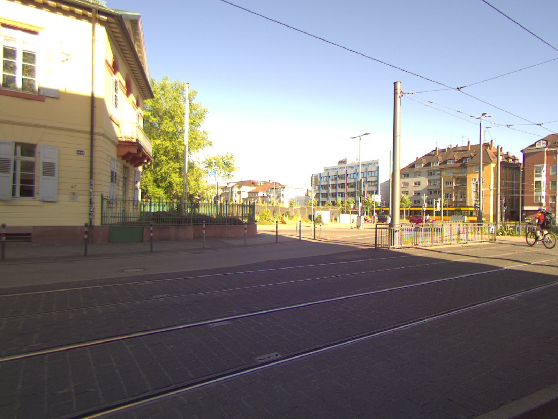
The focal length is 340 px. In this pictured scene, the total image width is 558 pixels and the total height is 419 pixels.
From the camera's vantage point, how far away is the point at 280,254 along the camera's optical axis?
1114 cm

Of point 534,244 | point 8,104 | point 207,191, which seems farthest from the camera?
point 207,191

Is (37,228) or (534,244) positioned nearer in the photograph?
(37,228)

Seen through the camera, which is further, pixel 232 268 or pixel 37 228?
pixel 37 228

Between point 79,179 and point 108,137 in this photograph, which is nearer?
point 79,179

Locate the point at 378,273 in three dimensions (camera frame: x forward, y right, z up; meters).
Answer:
(7.64, 2.25, -1.38)

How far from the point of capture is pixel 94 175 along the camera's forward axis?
14.2 m

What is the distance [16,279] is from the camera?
285 inches

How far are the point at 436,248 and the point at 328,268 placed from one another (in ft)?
21.6

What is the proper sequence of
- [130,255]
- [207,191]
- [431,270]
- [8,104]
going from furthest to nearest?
[207,191]
[8,104]
[130,255]
[431,270]

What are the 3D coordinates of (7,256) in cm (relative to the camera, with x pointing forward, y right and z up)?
(1021, -775, -130)

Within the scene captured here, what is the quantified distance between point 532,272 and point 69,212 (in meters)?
15.4

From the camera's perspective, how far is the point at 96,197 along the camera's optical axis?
46.9ft

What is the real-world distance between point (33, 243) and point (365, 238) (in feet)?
46.8

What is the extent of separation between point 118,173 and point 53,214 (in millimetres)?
4355

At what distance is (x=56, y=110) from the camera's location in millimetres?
13600

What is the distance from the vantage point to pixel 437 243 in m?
14.3

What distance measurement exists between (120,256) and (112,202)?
661 centimetres

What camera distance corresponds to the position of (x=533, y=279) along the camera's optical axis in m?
7.13

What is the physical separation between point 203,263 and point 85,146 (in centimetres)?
841

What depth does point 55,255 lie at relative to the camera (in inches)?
415

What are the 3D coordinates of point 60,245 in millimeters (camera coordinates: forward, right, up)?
(12476, -7686, -1241)

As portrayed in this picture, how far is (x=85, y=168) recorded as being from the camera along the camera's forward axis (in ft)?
46.3
